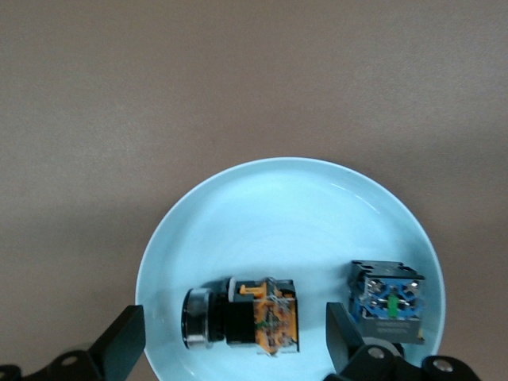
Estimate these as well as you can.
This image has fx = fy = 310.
| the orange switch at (242, 315) distance (gripper tips) | 13 mm |
| the blue-and-green switch at (386, 301) distance (gripper tips) | 83 mm |
